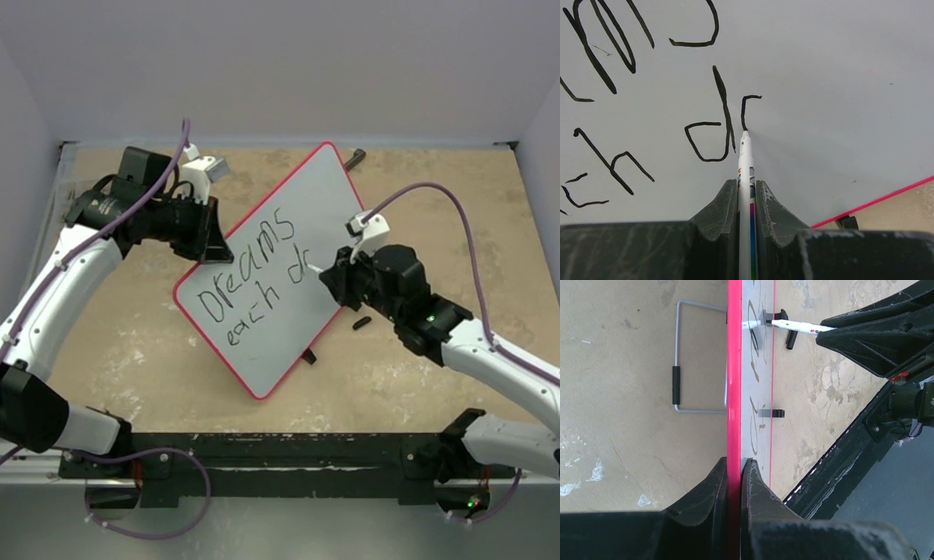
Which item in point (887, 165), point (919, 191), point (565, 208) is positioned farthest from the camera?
point (919, 191)

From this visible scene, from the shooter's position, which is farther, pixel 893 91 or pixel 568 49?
pixel 893 91

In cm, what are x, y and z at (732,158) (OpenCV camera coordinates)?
(-1.1, 1.4, 19.9)

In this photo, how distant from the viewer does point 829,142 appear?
0.204m

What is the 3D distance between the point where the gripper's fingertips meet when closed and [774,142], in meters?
0.059

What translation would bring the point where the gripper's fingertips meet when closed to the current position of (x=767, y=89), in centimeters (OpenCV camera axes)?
(1.3, -6.3, 2.5)

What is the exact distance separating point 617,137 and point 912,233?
0.183 metres

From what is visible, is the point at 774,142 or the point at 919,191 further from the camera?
the point at 919,191

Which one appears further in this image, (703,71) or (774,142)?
(774,142)

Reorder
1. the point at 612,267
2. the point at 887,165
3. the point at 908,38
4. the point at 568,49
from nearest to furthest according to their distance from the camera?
the point at 612,267
the point at 568,49
the point at 908,38
the point at 887,165

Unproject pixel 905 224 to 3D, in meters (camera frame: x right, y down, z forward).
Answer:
(0.166, 0.089, 0.259)

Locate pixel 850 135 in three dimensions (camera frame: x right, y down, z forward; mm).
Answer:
(84, -4, 204)

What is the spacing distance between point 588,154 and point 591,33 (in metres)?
0.084

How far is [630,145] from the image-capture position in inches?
7.12

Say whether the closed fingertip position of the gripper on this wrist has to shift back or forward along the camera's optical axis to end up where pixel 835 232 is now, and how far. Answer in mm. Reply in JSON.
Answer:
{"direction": "back", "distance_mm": 115}

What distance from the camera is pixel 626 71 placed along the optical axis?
0.508 ft

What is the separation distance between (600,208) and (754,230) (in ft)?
0.596

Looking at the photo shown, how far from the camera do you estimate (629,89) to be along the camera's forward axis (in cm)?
16.0

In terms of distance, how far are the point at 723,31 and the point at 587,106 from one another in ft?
0.325

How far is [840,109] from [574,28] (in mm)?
176

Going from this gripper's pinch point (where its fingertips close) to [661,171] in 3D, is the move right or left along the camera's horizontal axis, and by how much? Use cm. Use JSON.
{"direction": "left", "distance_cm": 6.6}

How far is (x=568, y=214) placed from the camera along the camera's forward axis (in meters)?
0.205

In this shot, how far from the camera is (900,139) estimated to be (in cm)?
21.4

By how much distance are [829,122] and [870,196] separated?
0.344 ft

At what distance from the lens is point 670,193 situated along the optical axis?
8.22 inches

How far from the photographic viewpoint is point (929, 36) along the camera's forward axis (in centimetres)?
16.9

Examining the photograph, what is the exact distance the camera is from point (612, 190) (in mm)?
199
